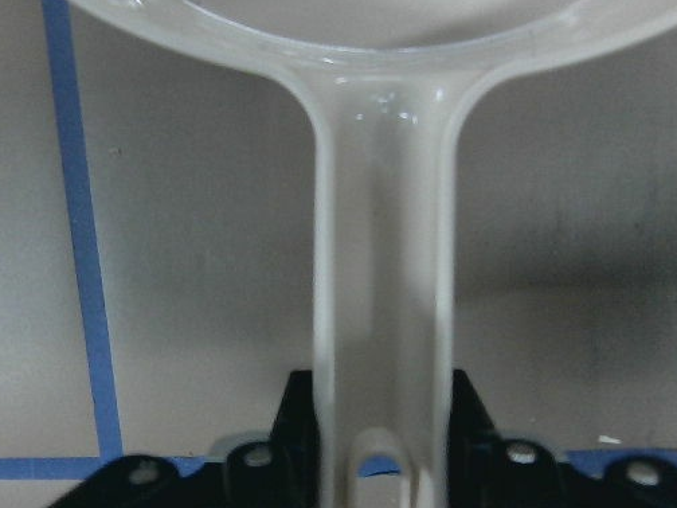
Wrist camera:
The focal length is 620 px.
### Depth of the handle seen at 383,289 from the viewer? Give it in centimeters. Roughly is fine. Answer in a sentence.
The handle seen at 383,289 sits about 15 cm away.

### How far off is the point at 670,243 from whoever took this picture? Give it in centimeters. Roughly is fine. Tell me briefly.
Approximately 22 cm.

